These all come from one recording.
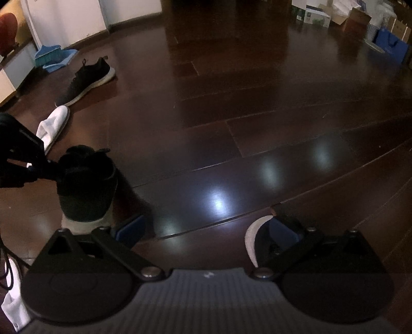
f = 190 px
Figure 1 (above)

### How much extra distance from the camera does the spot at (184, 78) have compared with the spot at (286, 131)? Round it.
Around 13 centimeters

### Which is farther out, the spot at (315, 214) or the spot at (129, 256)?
The spot at (315, 214)

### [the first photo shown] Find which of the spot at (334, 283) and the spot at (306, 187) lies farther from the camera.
The spot at (306, 187)

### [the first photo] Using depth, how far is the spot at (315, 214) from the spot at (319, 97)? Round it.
Around 40 centimeters

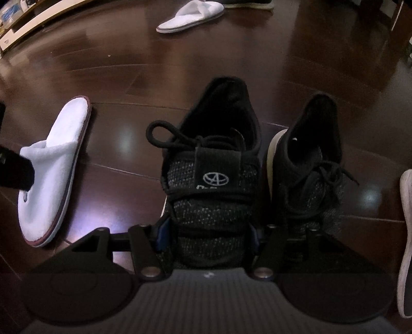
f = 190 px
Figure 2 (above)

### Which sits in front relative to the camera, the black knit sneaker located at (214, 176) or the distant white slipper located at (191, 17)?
The black knit sneaker

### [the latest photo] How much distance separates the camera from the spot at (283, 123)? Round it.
Around 28 centimeters

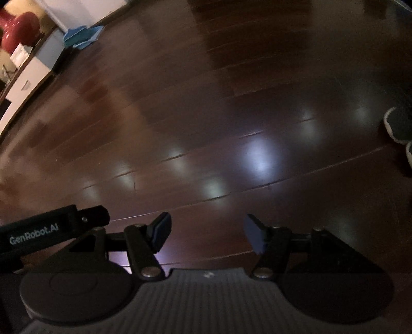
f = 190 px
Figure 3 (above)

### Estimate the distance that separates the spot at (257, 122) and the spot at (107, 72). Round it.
Around 89 centimeters

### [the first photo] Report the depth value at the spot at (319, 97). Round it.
Around 51 centimeters

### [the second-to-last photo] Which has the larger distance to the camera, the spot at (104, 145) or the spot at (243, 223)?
The spot at (104, 145)

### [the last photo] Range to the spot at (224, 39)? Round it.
Around 71 centimeters

